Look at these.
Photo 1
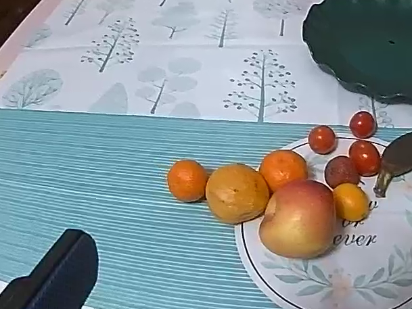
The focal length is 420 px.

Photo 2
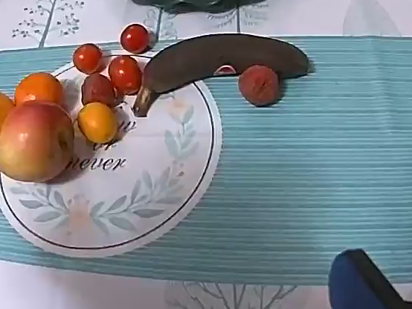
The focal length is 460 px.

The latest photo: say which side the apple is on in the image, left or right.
Left.
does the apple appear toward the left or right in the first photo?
Right.
